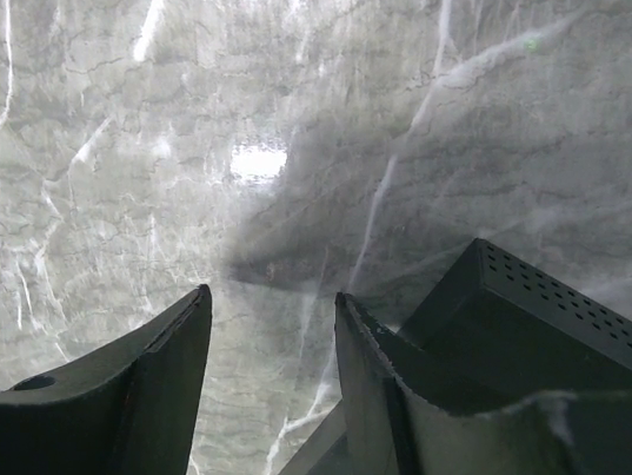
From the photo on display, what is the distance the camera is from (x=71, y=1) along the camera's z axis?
12.7 centimetres

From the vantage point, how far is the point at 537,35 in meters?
0.105

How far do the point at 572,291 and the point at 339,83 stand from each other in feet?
0.275

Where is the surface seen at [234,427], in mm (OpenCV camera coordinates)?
(-36, 84, 200)

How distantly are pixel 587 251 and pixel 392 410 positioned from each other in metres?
0.085

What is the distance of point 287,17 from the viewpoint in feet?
0.378

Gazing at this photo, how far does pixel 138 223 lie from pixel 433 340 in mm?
105

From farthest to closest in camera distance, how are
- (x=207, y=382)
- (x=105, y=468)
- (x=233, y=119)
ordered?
(x=207, y=382)
(x=233, y=119)
(x=105, y=468)

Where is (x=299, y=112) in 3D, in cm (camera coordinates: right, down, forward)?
(-0.5, -3.4, 12.6)

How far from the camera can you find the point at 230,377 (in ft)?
0.606

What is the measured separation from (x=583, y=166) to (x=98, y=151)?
5.56 inches

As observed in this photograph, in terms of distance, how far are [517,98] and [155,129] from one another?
0.330 ft

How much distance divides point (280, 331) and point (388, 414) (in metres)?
0.098

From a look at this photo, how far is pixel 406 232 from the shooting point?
0.135 metres

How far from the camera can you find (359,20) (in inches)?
4.40

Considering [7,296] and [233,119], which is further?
[7,296]

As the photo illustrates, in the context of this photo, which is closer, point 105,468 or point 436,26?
point 105,468

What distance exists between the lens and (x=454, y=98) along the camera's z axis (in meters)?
0.115

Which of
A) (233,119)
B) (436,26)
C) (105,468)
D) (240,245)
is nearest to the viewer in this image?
(105,468)

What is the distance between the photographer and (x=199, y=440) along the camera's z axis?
0.212 metres

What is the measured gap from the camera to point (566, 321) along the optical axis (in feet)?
0.375

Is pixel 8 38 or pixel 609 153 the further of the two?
pixel 8 38

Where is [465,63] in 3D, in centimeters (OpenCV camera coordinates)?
(3.5, -4.1, 11.1)
